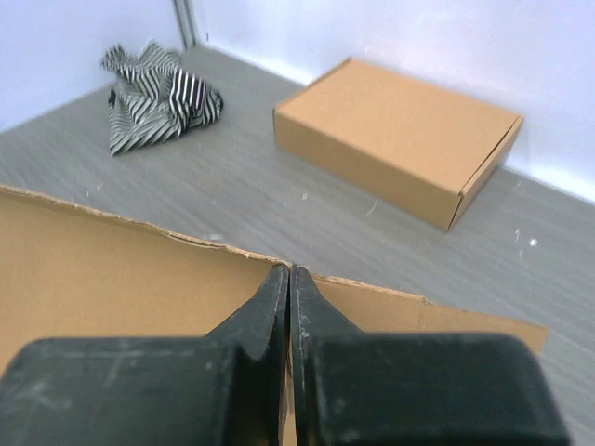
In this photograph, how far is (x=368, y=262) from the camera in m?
0.387

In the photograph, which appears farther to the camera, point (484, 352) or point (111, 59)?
point (111, 59)

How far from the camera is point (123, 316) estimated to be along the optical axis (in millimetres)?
199

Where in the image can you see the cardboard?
[112, 260]

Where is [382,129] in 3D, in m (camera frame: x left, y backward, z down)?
(-0.109, -0.441, -0.118)

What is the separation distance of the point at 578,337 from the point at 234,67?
65.6cm

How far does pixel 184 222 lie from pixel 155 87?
28.5 cm

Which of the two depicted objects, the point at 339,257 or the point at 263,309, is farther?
the point at 339,257

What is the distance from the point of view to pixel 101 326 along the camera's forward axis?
7.94 inches

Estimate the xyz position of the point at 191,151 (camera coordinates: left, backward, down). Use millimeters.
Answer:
(144, -522, -108)

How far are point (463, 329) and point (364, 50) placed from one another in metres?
0.492

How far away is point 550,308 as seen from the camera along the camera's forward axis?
34.6cm

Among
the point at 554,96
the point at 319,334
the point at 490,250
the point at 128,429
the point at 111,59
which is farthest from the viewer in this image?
the point at 111,59

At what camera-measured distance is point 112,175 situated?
1.621ft

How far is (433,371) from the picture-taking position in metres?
0.032

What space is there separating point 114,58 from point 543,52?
0.676 m

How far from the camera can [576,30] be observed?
38.2 centimetres

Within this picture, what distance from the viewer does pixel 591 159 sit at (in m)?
0.441
